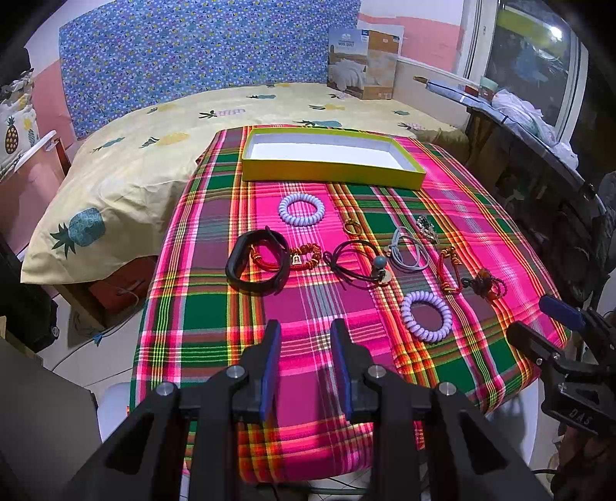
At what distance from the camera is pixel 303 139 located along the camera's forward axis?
407mm

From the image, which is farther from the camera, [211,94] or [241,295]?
[211,94]

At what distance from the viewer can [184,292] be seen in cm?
18.9

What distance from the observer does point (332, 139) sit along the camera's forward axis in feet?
1.351

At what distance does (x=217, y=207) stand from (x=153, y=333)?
0.165 m

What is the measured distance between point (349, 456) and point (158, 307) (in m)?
0.192

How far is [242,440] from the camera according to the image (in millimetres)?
120

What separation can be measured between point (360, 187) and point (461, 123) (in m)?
1.311

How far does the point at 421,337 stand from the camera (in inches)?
6.97

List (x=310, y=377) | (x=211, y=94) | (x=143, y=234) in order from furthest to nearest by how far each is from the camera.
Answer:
(x=211, y=94), (x=143, y=234), (x=310, y=377)

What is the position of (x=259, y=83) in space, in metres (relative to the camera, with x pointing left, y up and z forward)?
(0.291, 1.171, 1.185)

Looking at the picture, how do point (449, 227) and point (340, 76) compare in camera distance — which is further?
point (340, 76)

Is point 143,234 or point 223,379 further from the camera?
point 143,234

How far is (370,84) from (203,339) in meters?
1.666

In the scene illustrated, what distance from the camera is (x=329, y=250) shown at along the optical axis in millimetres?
240

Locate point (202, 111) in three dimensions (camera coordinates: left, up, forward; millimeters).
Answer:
(450, 675, 816)

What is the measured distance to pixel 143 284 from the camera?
66.9 cm

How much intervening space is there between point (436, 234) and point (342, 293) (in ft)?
0.562

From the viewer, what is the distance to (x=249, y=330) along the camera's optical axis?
0.575ft

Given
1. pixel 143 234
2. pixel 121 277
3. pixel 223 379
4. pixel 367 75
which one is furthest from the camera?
pixel 367 75

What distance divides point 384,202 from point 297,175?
0.412ft

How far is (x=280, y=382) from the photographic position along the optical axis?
0.497ft

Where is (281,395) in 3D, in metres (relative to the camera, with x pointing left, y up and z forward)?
(0.016, -0.090, 0.146)
